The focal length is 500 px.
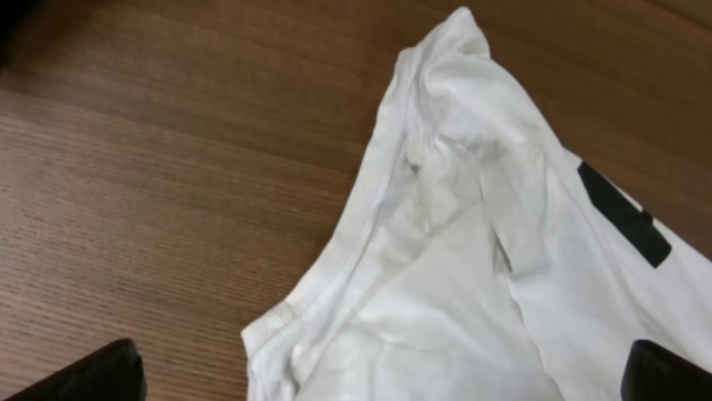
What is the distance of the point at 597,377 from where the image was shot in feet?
0.92

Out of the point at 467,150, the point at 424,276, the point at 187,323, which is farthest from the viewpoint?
the point at 467,150

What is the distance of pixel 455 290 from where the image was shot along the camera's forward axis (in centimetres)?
27.5

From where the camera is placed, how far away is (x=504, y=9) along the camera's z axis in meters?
0.36

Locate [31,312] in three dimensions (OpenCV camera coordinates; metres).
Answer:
(-0.148, 0.051, 0.237)

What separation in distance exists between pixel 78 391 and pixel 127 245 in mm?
189

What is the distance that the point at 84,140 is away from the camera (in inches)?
10.39

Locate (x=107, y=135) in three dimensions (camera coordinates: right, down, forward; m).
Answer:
(-0.129, -0.034, 0.267)

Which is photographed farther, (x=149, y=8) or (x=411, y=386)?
(x=149, y=8)

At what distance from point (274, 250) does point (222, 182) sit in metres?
0.05

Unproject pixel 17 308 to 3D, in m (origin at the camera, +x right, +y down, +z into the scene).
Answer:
(-0.154, 0.049, 0.236)

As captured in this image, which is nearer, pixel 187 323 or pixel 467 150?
pixel 187 323

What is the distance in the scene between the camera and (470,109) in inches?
11.82

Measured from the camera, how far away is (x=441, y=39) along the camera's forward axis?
314mm

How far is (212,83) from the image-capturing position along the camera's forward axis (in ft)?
0.95

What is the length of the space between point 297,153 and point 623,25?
29.1 cm

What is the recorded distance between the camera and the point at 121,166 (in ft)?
0.87

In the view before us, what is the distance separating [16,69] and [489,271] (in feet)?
0.90

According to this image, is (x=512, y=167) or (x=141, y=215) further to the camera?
(x=512, y=167)

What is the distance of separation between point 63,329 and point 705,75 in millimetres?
481

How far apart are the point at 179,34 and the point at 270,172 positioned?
0.320ft

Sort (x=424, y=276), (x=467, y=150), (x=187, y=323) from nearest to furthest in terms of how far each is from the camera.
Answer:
1. (x=187, y=323)
2. (x=424, y=276)
3. (x=467, y=150)

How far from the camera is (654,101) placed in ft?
1.21
